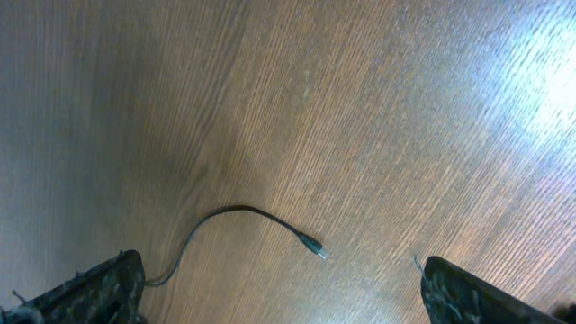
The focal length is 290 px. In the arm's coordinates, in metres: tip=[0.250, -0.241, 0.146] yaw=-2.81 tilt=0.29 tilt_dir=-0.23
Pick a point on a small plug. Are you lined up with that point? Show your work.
Small plug: pixel (312, 244)
Spot straight below the gripper: (332, 153)
Error right in the image ≈ -0.014 m
Error up in the image ≈ -0.087 m
Image right, in the arm's axes = (cos(yaw), sin(yaw)) = (cos(-2.81), sin(-2.81)) = (-0.946, -0.326)
Image up, in the arm's axes = (-sin(yaw), cos(yaw)) = (0.326, -0.946)
Move = error right * image right + error up * image up = -0.014 * (-0.946, -0.326) + (-0.087) * (0.326, -0.946) = (-0.015, 0.087) m
Target = tip + move = (0.250, -0.241) + (-0.015, 0.087) = (0.235, -0.154) m
Distance to move = sqrt((-0.015)^2 + 0.087^2) = 0.088 m
Lined up (within 0.02 m)? 0.088 >= 0.02, so no
